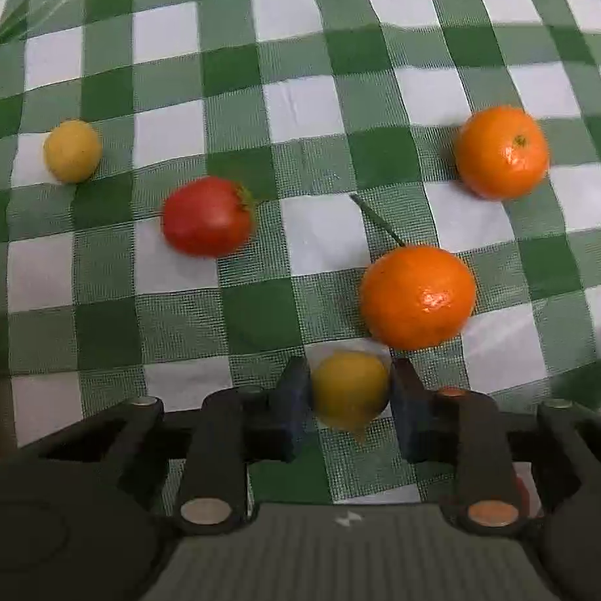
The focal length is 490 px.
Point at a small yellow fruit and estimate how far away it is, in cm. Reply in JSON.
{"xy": [350, 397], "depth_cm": 13.1}
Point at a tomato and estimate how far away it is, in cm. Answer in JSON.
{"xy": [208, 216], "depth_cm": 16.9}
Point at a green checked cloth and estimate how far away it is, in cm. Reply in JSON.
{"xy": [300, 10], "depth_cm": 22.2}
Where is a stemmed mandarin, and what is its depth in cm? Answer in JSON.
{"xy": [418, 296], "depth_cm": 15.9}
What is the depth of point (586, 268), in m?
0.200
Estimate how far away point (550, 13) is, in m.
0.243
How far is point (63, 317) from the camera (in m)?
0.171
